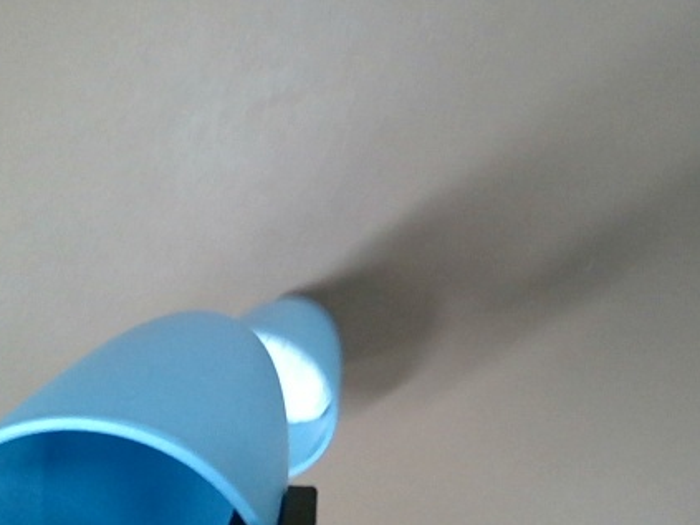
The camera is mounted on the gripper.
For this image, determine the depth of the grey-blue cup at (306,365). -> About 33.3 cm.
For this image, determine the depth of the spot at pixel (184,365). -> About 14.5 cm.
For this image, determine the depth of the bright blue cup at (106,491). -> About 17.8 cm.
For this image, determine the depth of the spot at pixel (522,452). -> About 41.0 cm.
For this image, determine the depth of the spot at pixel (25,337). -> About 42.6 cm.
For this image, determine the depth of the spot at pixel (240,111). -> About 37.9 cm.
